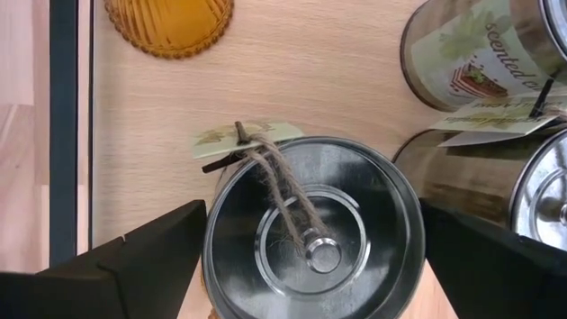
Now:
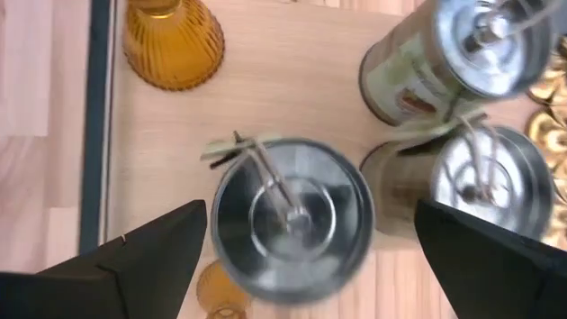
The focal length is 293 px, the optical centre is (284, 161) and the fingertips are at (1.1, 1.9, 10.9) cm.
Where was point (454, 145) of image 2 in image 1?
[544, 149]
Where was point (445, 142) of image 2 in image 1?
[531, 144]
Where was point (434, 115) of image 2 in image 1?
[506, 102]
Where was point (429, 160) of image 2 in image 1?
[504, 167]
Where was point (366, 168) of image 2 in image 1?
[401, 163]
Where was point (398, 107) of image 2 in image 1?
[451, 88]
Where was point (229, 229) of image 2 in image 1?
[227, 254]
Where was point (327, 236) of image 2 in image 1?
[357, 268]
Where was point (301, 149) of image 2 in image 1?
[328, 150]
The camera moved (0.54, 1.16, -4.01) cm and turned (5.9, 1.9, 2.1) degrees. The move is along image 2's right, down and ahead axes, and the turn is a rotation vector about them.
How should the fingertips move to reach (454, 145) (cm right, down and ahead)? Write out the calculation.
Same point in image 1: (544, 149)
Lens distortion: small
Corrected for the turn = (544, 149) rotated by (-5.9, -1.9, -2.1) degrees = (527, 170)
Shift in x = 527 − 454 = 73 px
Pixels from centre = 527 − 284 = 243 px
Depth = (focal length × move right − pixels from centre × move ahead) ÷ shift = (293 × 0.54 − 243 × (-4.01)) ÷ 73 = (158.22 − (-974.43)) ÷ 73 = 1132.65 ÷ 73 = 15.5 cm
Right of the camera = (x − centre x) × depth ÷ focal length = (454 − 284) × 15.5 ÷ 293 = 9.0 cm
Down from the camera = (y − centre y) × depth ÷ focal length = (145 − 161) × 15.5 ÷ 293 = -0.8 cm
From the fingertips = (right, down, depth) − fingertips = (9.0, -0.8, 15.5) − (1.1, 1.9, 10.9) = (7.9, -2.7, 4.6) cm
Between the fingers? no
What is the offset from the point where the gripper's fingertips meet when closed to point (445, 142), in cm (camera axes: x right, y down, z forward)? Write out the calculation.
Same point in image 1: (531, 144)
Lens distortion: small
Corrected for the turn = (531, 144) rotated by (-5.9, -1.9, -2.1) degrees = (514, 166)
Shift in x = 514 − 445 = 69 px
Pixels from centre = 514 − 284 = 230 px
Depth = (focal length × move right − pixels from centre × move ahead) ÷ shift = (293 × 0.54 − 230 × (-4.01)) ÷ 69 = (158.22 − (-922.3)) ÷ 69 = 1080.52 ÷ 69 = 15.7 cm
Right of the camera = (x − centre x) × depth ÷ focal length = (445 − 284) × 15.7 ÷ 293 = 8.6 cm
Down from the camera = (y − centre y) × depth ÷ focal length = (142 − 161) × 15.7 ÷ 293 = -1.0 cm
From the fingertips = (right, down, depth) − fingertips = (8.6, -1.0, 15.7) − (1.1, 1.9, 10.9) = (7.5, -2.9, 4.8) cm
Between the fingers? no
